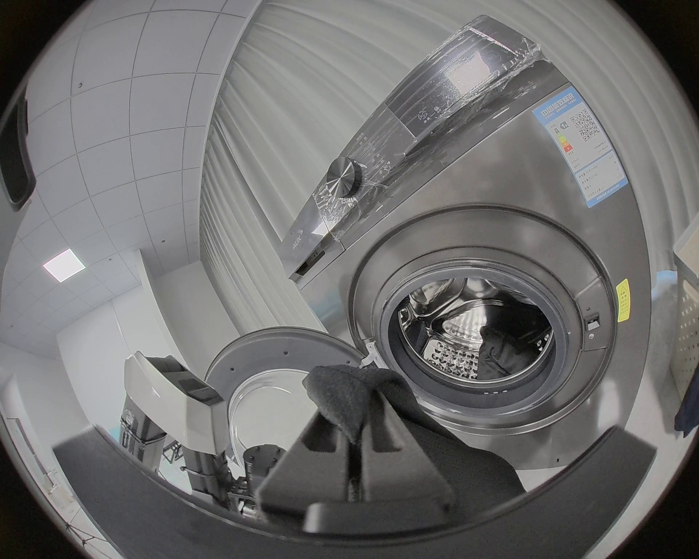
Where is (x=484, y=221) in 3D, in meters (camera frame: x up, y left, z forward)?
(0.065, -0.151, 0.180)

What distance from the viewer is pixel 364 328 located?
392 millimetres

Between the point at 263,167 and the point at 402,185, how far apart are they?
4.236ft

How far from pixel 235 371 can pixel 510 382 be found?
56.6 cm

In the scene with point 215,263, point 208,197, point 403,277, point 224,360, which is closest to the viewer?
point 403,277

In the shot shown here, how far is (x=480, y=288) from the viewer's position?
0.46 m

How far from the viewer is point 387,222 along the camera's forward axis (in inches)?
9.76

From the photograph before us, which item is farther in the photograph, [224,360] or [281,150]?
[281,150]

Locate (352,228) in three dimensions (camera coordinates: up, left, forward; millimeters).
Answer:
(78, -4, 286)

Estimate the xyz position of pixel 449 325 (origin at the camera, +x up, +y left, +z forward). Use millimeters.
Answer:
(-153, -332, 577)

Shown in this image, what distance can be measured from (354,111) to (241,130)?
110.0cm

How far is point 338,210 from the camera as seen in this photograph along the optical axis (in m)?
0.28

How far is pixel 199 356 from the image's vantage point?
2.83 m

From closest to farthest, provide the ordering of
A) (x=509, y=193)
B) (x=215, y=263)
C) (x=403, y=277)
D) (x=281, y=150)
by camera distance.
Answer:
(x=509, y=193) → (x=403, y=277) → (x=281, y=150) → (x=215, y=263)

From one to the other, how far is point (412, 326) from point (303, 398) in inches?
16.62

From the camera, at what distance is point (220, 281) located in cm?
296.9

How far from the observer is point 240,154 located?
124.9 centimetres

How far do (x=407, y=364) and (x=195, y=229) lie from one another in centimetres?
405.5

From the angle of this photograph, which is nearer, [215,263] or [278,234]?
[278,234]

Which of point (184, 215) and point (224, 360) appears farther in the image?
point (184, 215)

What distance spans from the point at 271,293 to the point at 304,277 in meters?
1.45

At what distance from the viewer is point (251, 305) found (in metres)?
2.27

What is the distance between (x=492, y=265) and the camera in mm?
190
